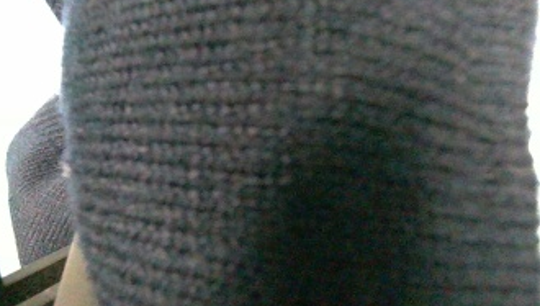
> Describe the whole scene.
A dark grey, ribbed knitted material fills most of the view, very close to the camera and slightly blurry, with a darker shadow toward the lower right. At the left there is another piece of similar dark material, with a tan surface and a dark edge below it. The background is bright white.
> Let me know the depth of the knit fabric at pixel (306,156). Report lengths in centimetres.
Around 5.2 cm.
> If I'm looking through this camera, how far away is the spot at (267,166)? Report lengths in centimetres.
That's 5.1 cm.
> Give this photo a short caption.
Close-up of dark ribbed knit
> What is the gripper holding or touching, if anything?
No gripper is clearly visible
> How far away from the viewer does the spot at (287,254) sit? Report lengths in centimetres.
It's 5.3 cm away.
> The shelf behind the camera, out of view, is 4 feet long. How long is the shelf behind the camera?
The shelf behind the camera is 4 feet long.
